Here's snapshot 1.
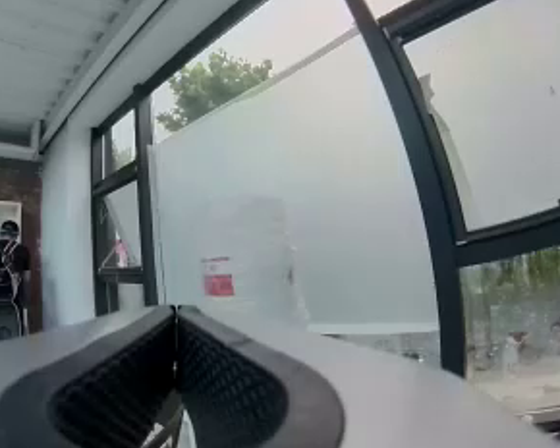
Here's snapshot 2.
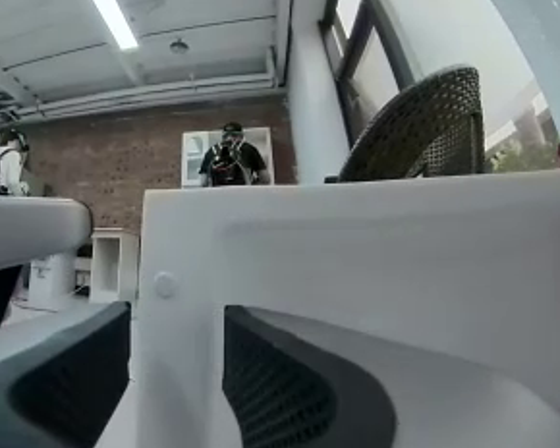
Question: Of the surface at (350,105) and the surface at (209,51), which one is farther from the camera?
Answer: surface at (209,51)

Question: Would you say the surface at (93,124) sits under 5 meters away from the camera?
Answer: yes

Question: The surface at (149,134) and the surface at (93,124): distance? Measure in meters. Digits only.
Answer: 0.92

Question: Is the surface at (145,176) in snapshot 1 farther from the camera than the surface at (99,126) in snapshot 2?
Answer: no

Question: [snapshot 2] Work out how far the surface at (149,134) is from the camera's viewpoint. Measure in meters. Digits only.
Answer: 3.32

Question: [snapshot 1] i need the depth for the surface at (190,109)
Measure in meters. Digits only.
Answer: 1.74

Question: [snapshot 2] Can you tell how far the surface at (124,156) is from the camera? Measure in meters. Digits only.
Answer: 3.24

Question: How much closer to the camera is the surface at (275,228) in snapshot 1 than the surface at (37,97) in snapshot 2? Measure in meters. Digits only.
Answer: 2.30

